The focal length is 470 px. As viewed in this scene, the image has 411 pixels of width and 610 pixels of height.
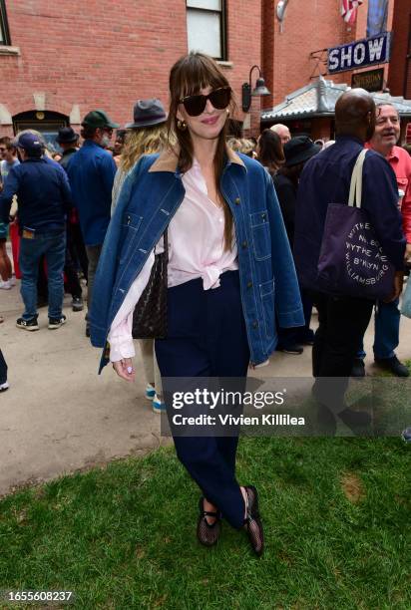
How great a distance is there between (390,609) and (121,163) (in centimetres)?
299

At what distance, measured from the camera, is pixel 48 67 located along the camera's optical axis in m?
9.58

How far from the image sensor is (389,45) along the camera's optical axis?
13.7 m

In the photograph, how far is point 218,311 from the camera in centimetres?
203

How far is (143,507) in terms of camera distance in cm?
254

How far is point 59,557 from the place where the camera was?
2.24 metres

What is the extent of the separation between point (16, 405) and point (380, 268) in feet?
9.45

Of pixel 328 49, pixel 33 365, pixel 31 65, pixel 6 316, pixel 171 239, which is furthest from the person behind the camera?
pixel 328 49

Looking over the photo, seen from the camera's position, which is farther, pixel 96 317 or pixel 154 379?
pixel 154 379

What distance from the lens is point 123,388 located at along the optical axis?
3.95 metres

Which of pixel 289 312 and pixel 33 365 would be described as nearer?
pixel 289 312

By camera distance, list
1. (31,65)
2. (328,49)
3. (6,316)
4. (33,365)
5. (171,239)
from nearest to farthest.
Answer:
1. (171,239)
2. (33,365)
3. (6,316)
4. (31,65)
5. (328,49)

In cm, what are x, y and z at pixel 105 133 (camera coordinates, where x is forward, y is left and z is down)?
(468, 100, -171)

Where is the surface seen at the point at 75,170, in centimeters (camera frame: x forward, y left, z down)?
(453, 125, -129)

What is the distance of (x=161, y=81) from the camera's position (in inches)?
424

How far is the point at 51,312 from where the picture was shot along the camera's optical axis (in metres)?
5.36

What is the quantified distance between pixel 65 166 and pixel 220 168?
14.6 ft

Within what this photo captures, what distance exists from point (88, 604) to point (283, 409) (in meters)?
1.96

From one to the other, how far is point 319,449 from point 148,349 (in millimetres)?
1364

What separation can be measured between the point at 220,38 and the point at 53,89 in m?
4.55

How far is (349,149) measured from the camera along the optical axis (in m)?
2.75

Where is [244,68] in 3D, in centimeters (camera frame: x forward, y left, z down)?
(1209, -101, -609)
